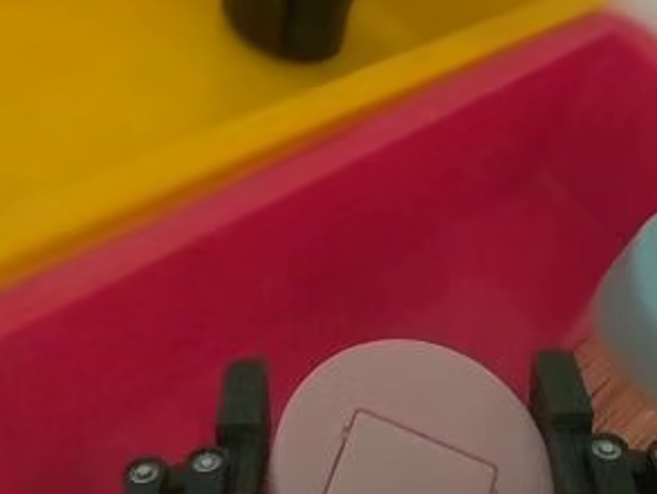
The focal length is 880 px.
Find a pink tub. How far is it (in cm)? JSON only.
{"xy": [393, 477], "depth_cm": 15.0}
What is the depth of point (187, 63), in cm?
30.4
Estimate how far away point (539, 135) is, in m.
0.278
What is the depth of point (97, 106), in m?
0.283
